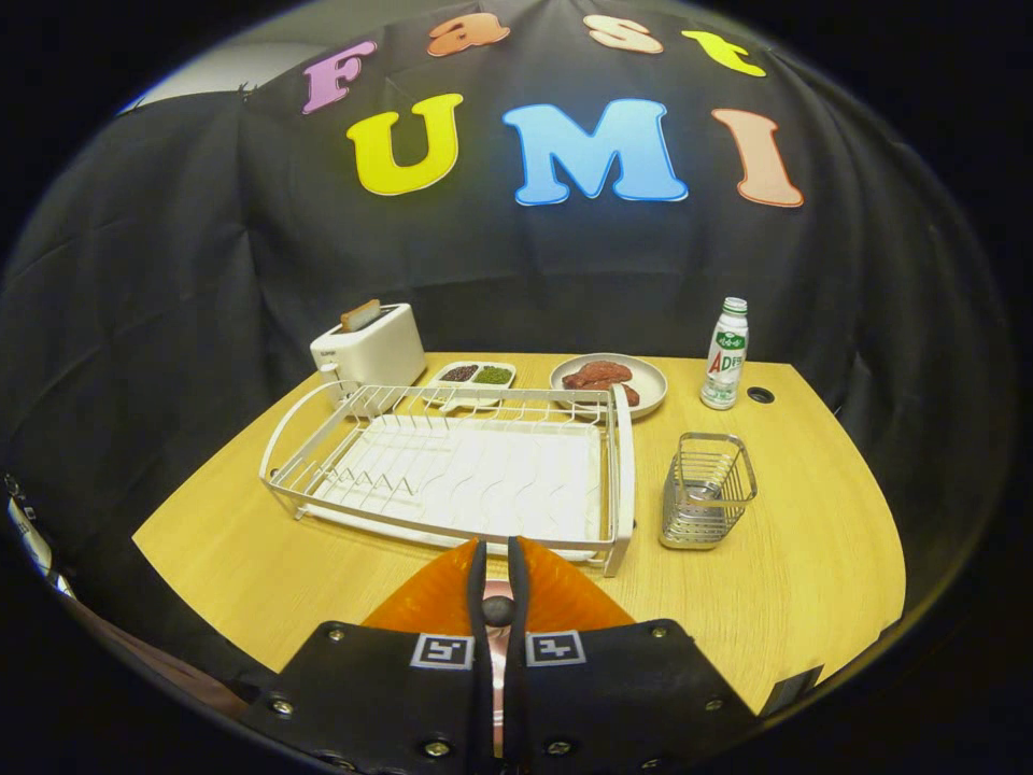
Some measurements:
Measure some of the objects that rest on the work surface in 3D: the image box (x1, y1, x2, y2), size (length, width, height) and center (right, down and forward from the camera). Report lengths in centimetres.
- metal wire basket: [661, 433, 758, 549]; [19.5, 9.6, 8.2]; [21.2, 10.0, 32.6] cm
- white dish rack: [259, 385, 635, 577]; [51.8, 35.6, 8.7]; [-13.3, 7.0, 43.9] cm

